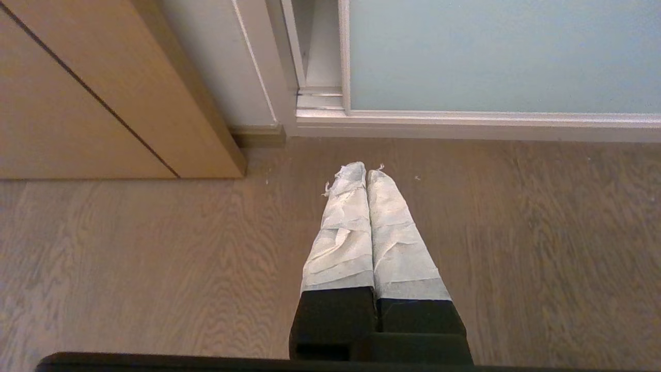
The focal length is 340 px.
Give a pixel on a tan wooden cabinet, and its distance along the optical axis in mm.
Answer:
(77, 103), 553 mm

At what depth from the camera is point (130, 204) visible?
821 millimetres

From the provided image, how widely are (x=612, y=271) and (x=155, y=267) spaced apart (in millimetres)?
997

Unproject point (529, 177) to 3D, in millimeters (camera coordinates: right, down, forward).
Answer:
(478, -35, 803)

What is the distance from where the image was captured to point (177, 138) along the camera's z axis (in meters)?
0.659

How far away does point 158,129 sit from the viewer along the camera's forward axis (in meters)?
0.628

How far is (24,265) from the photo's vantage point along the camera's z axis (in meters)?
0.770

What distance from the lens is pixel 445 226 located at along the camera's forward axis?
761mm

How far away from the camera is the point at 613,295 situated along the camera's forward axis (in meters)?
0.681

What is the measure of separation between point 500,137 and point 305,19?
0.566 metres

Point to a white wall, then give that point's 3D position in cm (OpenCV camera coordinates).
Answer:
(206, 61), at (-23.6, -24.5, 62.5)

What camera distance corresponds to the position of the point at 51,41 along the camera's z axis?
0.438 meters

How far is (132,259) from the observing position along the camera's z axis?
30.03 inches

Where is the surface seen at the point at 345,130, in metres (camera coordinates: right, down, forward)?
(0.036, -0.156, 0.852)

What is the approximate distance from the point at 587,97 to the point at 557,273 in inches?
15.11

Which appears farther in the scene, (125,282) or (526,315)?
(125,282)

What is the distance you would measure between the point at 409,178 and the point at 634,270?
0.506 metres

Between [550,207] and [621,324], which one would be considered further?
[550,207]

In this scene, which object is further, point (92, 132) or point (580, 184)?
point (580, 184)

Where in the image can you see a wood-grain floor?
[155, 268]
